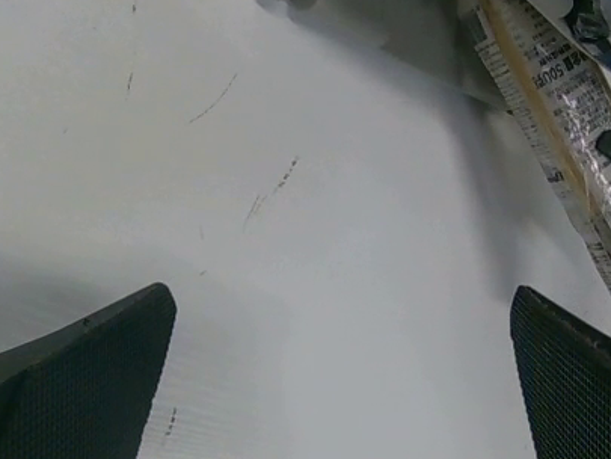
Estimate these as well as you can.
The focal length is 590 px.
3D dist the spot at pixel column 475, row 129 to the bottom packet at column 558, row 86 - 9.3 centimetres
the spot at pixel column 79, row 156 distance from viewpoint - 23.4 centimetres
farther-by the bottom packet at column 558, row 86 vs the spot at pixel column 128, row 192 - 8.2 centimetres
